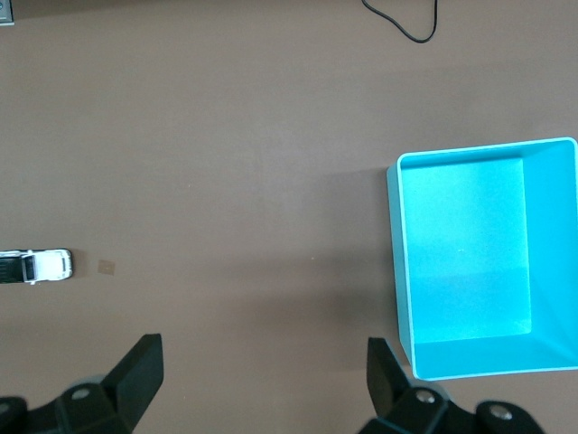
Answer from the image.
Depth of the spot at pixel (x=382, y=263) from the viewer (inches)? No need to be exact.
Approx. 23 inches.
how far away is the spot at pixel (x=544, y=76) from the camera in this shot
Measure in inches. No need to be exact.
Approx. 22 inches.
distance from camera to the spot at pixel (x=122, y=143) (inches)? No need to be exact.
Approx. 23 inches.
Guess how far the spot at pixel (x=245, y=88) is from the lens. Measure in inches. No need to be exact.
Approx. 22 inches.
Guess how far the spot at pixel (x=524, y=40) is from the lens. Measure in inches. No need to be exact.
Approx. 22 inches.
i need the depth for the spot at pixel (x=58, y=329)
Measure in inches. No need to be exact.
Approx. 24 inches.
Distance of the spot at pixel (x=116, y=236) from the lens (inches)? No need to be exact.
Approx. 23 inches.
